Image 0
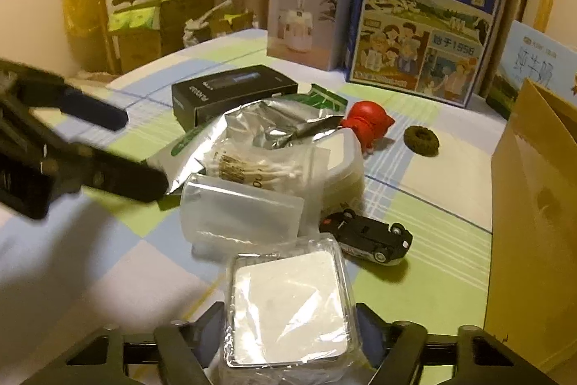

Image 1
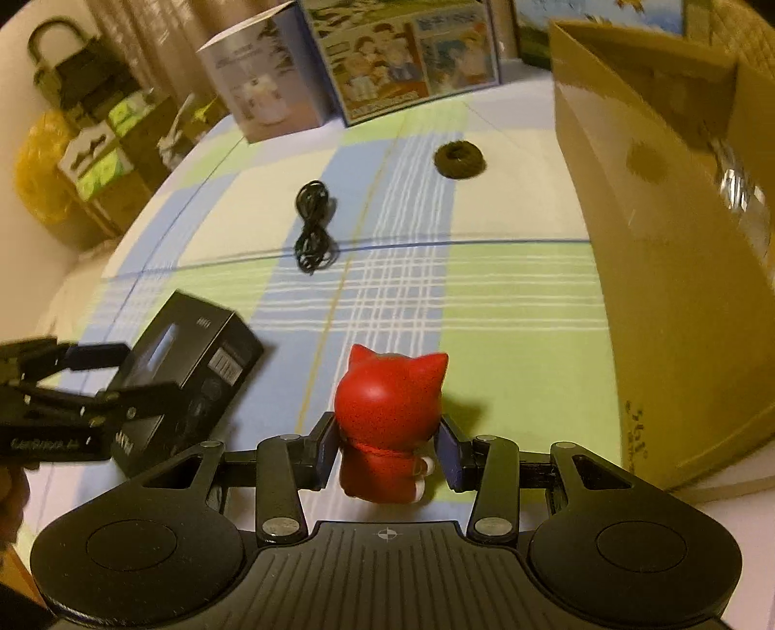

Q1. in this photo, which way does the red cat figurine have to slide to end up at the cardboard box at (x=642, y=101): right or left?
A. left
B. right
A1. B. right

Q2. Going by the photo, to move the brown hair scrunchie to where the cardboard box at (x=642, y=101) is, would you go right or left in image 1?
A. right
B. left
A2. A. right

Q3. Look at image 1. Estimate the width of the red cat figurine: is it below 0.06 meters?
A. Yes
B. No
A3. A. Yes

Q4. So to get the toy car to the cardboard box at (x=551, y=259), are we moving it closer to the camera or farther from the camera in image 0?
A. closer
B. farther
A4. A. closer

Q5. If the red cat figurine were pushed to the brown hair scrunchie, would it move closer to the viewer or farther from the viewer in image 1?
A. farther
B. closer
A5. A. farther

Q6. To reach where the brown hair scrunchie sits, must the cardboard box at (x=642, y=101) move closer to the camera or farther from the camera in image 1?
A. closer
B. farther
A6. B. farther

